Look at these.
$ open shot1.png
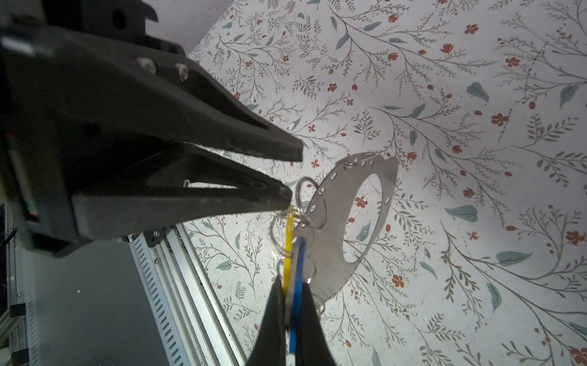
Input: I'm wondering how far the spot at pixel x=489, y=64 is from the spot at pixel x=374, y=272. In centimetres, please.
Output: 31.4cm
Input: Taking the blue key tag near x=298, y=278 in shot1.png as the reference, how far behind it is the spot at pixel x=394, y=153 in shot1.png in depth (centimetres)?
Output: 22.7cm
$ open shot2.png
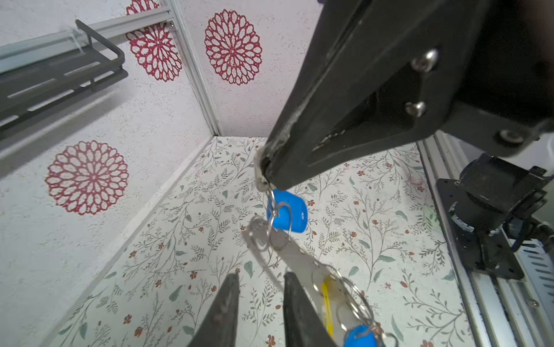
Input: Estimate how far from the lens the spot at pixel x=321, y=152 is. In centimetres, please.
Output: 8.7cm
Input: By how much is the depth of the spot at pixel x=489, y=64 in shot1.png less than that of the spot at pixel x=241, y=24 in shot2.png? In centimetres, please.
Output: 30.1cm
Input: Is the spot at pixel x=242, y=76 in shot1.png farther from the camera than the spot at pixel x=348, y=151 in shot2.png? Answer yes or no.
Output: yes
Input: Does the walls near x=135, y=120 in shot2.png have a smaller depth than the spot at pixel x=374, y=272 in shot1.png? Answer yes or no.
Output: no
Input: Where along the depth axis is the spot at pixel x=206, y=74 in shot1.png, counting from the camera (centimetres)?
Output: 10.4cm
